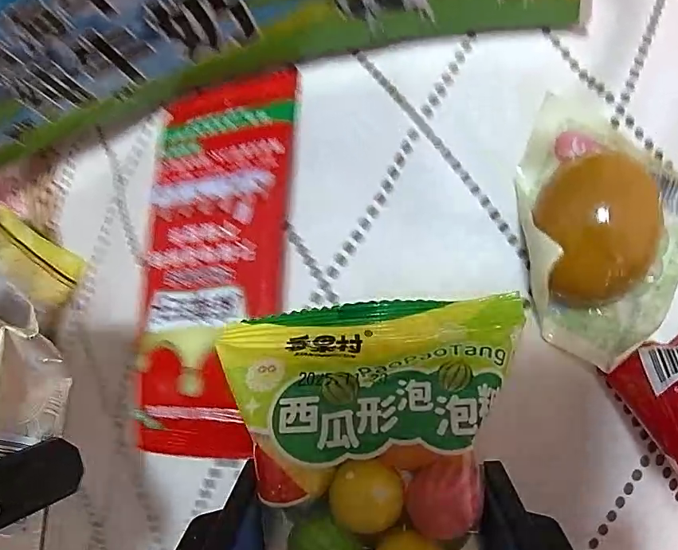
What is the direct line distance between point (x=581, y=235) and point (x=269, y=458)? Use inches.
approximately 3.7in
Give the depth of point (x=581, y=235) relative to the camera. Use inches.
approximately 4.6in
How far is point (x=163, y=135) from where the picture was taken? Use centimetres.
approximately 19.2cm
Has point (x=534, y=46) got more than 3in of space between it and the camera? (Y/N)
Y
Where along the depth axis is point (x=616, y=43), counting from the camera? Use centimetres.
approximately 13.3cm
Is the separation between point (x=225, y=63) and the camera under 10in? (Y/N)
Y
